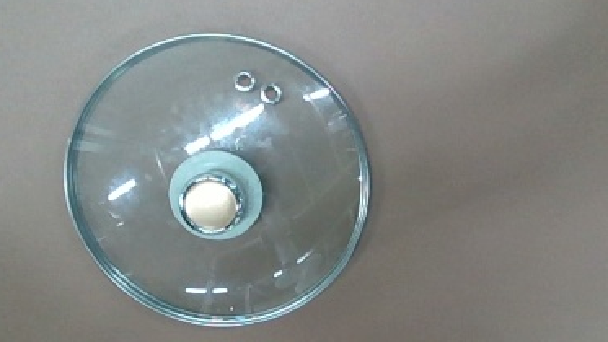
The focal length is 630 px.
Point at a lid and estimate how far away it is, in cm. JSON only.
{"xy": [300, 227], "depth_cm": 51.9}
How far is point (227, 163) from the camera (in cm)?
46.4
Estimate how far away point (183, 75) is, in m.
0.478
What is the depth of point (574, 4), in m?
0.485
